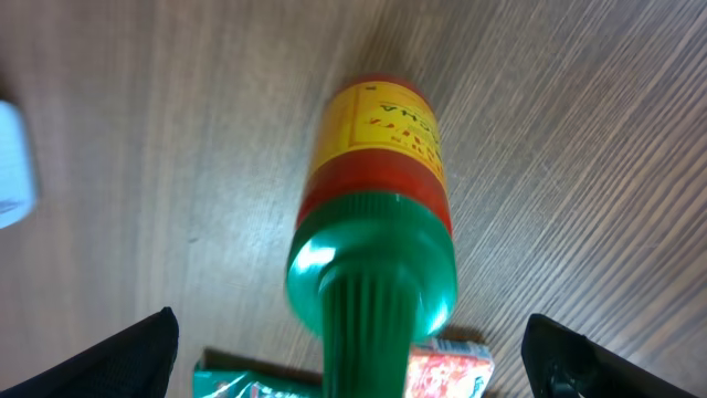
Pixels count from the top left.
Question: Please tell me the depth of the white barcode scanner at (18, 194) as seen from the camera. (in cm)
Answer: 24.5 centimeters

Question: gripper to the white barcode scanner: go left or go right?
Answer: Left

